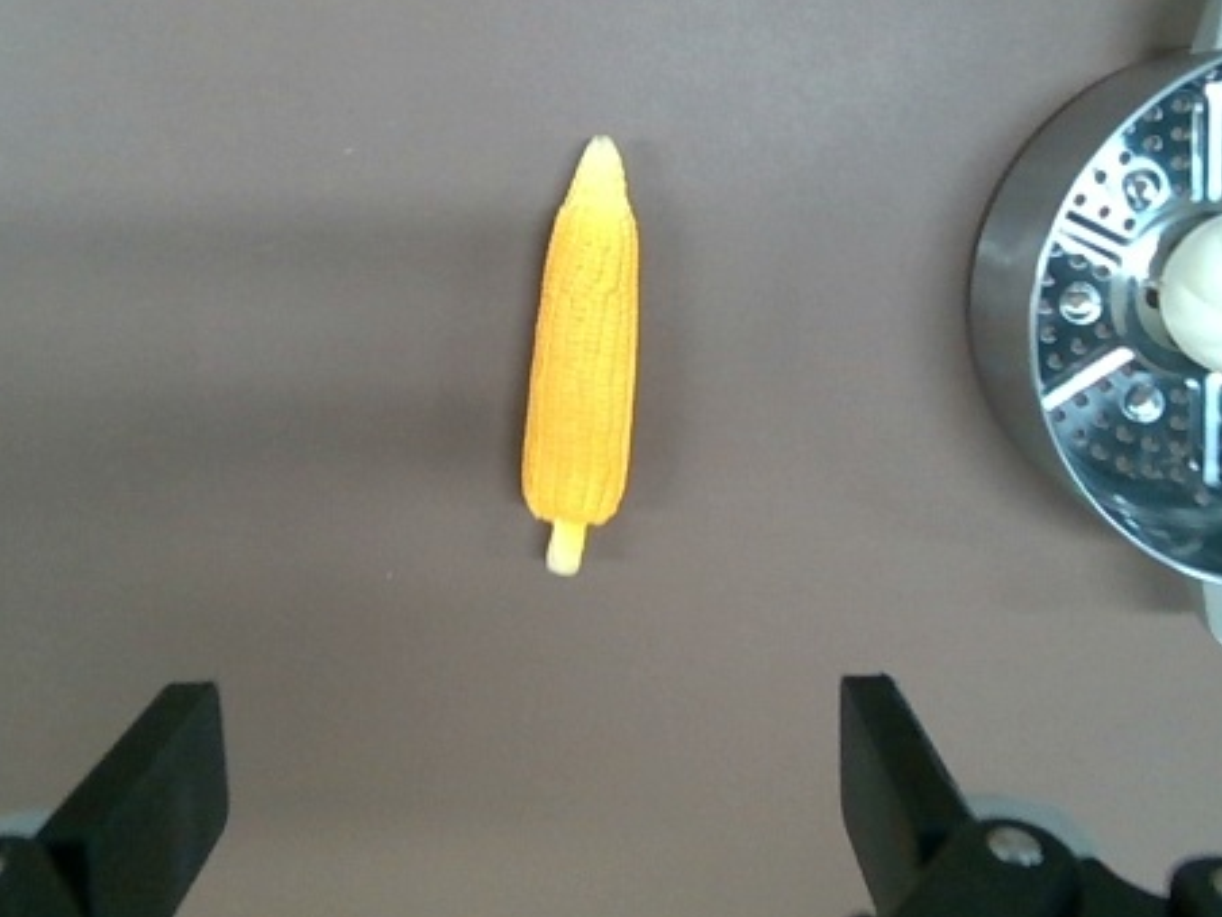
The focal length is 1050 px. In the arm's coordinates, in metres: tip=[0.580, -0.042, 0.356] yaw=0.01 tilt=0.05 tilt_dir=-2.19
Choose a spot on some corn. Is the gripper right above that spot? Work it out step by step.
Corn: at (588, 309)
Going straight down, the gripper lands at: (594, 335)
Offset right in the image ≈ -0.003 m
Offset up in the image ≈ 0.012 m
Image right, in the arm's axes = (cos(yaw), sin(yaw)) = (cos(0.01), sin(0.01)) = (1.000, 0.010)
Image up, in the arm's axes = (-sin(yaw), cos(yaw)) = (-0.010, 1.000)
Move = offset right · image right + offset up · image up = -0.003 · (1.000, 0.010) + 0.012 · (-0.010, 1.000) = (-0.003, 0.012) m
Target = tip + move = (0.580, -0.042) + (-0.003, 0.012) = (0.577, -0.030) m
Distance to move = √((-0.003)² + 0.012²) = 0.012 m
Lined up (within 0.02 m)? 0.012 < 0.02, so yes
